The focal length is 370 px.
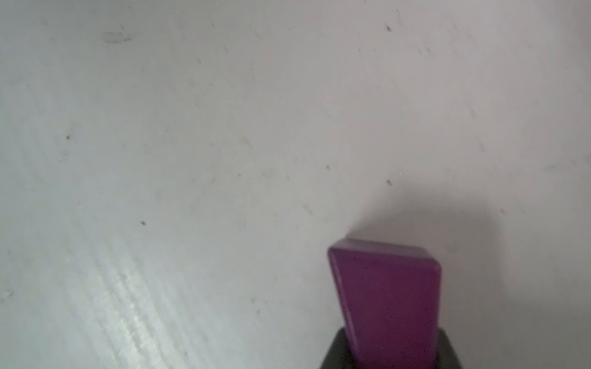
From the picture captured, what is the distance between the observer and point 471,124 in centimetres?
10.6

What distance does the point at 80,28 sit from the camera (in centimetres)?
13.7

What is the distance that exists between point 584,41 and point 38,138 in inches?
6.97

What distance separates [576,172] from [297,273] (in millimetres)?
90

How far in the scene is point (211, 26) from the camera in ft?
0.416

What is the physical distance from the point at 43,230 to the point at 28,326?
2.5 centimetres

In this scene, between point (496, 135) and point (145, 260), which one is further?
point (145, 260)

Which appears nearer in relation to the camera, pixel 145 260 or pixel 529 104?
pixel 529 104

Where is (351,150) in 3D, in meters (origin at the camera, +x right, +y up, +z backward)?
(0.018, 0.010, -0.114)

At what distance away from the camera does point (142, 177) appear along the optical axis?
0.417 ft

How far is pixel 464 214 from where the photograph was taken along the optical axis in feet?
0.345

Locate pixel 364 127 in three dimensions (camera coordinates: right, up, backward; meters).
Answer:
(0.022, 0.017, -0.113)

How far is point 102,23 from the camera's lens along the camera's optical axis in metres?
0.135

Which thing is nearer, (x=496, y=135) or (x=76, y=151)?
(x=496, y=135)

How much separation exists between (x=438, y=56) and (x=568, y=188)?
0.056 metres

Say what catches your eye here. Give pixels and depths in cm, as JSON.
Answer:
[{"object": "purple wedge", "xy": [388, 303], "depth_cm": 8.2}]

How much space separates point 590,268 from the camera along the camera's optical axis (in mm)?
96

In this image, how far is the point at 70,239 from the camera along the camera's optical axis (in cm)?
13.1
